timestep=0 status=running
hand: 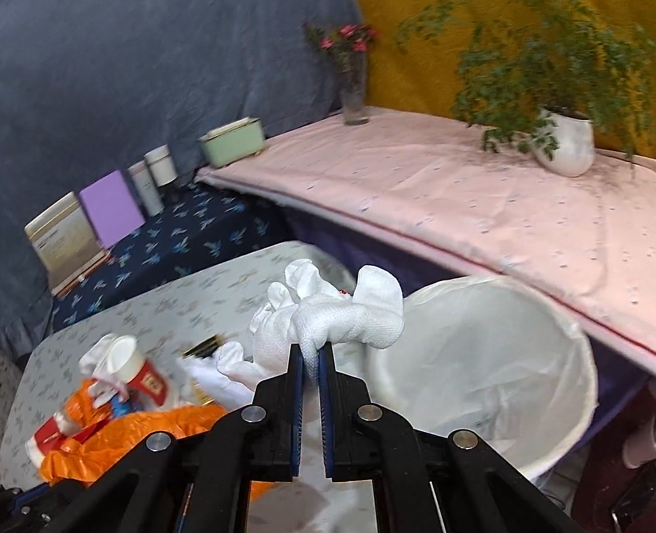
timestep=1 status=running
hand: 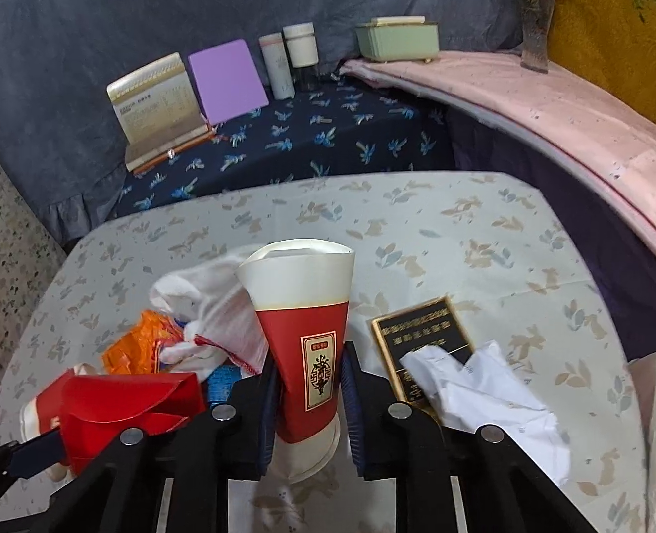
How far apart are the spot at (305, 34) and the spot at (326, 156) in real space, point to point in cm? 42.1 cm
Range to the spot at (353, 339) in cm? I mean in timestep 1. 19.9 cm
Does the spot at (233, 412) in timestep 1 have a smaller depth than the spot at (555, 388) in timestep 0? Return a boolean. True
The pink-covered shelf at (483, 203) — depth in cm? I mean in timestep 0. 46.3 cm
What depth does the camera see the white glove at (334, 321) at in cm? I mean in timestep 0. 12.4 cm
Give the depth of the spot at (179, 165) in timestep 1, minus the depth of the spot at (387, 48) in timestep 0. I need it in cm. -34.2 cm
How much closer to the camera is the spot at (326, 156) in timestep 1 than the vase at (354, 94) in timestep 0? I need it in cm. 45.5 cm
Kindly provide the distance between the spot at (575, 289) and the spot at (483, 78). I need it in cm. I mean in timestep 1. 55.4 cm
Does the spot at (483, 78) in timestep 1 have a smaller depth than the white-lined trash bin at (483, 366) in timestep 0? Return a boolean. False
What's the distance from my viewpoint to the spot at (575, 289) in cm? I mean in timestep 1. 19.0 cm
